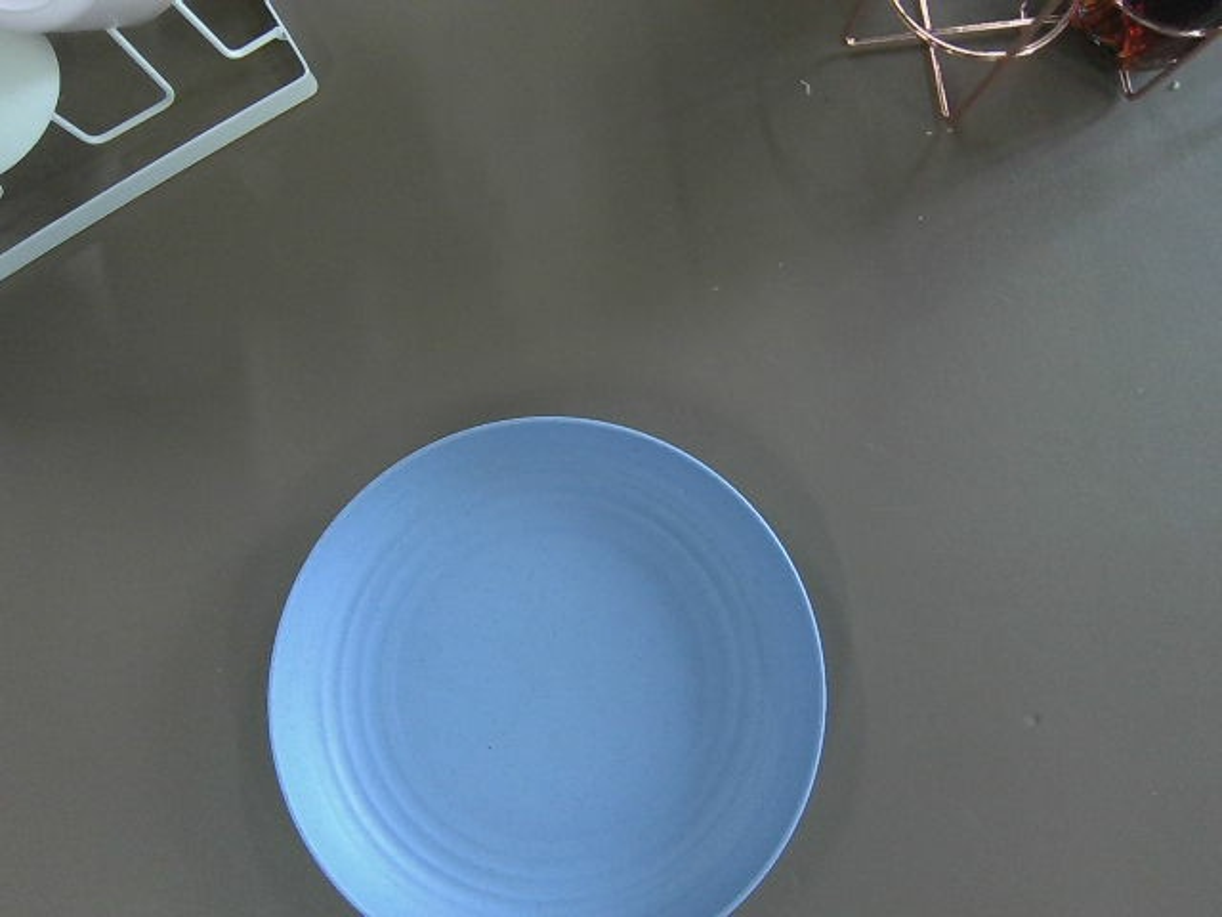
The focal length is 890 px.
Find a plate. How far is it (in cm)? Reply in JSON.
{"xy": [548, 669], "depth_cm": 38.3}
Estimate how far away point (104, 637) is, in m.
0.382
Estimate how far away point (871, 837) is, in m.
0.381
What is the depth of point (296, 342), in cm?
39.6
